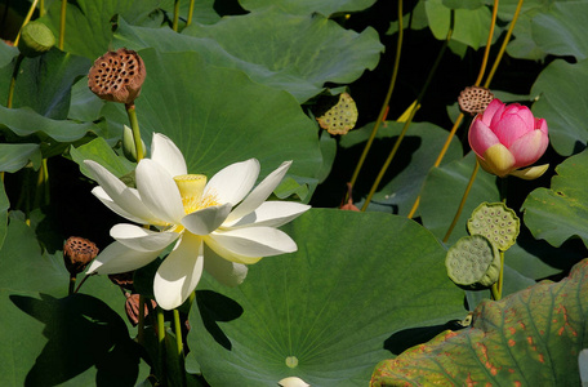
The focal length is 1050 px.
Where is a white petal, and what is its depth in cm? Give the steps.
Location: (254, 241)
Endpoints: (209, 236), (295, 244)
Size in pixels = sqrt((295 - 209)**2 + (244 - 236)**2) = 86 px
Real size ~ 9.8 cm
Depth = focal length * real size / size in pixels = 1050 * 9.8 / 86 = 119.7 cm
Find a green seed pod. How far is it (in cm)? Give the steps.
Location: (473, 262)
Endpoints: (446, 256), (499, 268)
Size in pixels = sqrt((499 - 446)**2 + (268 - 256)**2) = 54 px
Real size ~ 6.9 cm
Depth = focal length * real size / size in pixels = 1050 * 6.9 / 54 = 134.2 cm
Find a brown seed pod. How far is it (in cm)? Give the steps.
Location: (117, 76)
Endpoints: (89, 87), (143, 65)
Size in pixels = sqrt((143 - 89)**2 + (87 - 65)**2) = 58 px
Real size ~ 6.9 cm
Depth = focal length * real size / size in pixels = 1050 * 6.9 / 58 = 124.9 cm
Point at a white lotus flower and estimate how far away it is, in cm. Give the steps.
Location: (192, 219)
Endpoints: (112, 227), (303, 212)
Size in pixels = sqrt((303 - 112)**2 + (227 - 212)**2) = 192 px
Real size ~ 21.9 cm
Depth = focal length * real size / size in pixels = 1050 * 21.9 / 192 = 119.8 cm
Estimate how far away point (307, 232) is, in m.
1.539
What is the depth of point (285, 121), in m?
1.844
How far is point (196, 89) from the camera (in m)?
1.799
